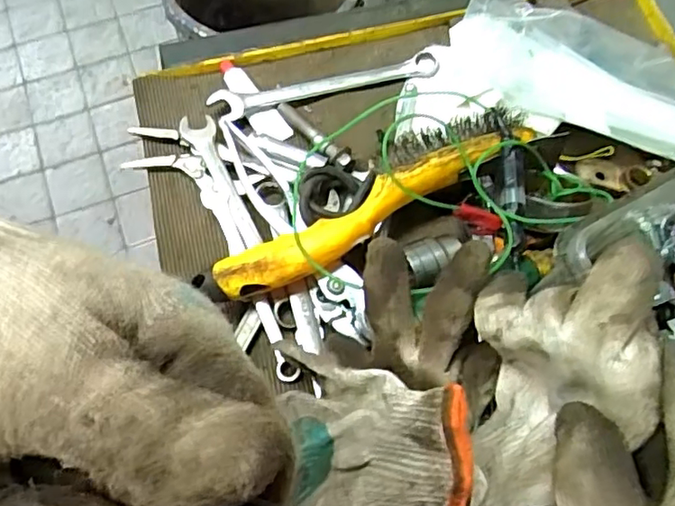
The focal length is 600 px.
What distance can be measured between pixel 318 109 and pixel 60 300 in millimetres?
372

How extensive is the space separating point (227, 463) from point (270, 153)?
358mm

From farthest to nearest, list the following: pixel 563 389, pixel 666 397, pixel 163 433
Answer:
pixel 563 389 → pixel 666 397 → pixel 163 433

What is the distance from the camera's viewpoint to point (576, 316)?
0.284 metres

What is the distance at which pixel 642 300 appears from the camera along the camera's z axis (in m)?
0.279

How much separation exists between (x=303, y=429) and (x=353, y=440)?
1.18 inches

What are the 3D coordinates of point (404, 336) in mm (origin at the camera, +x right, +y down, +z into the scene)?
(40, 50, 359)

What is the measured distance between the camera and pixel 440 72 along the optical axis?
1.666 ft

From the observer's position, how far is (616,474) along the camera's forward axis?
265mm

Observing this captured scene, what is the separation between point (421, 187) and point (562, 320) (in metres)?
0.157

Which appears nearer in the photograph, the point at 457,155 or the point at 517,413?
the point at 517,413

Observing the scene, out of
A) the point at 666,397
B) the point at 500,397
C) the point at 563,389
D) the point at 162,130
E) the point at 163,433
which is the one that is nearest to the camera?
the point at 163,433

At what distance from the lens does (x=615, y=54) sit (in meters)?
0.485

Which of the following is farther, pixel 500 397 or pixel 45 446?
pixel 500 397

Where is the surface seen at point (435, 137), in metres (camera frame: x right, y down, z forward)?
(0.069, -0.082, 0.426)

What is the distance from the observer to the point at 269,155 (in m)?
0.467

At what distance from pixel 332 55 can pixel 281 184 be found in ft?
0.457

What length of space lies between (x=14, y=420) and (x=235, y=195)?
32.5 cm

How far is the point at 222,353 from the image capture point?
170 millimetres

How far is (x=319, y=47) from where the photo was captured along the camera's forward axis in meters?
0.516

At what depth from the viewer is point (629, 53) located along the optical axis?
1.581 feet

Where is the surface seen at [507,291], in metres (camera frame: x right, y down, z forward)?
(0.097, 0.022, 0.344)
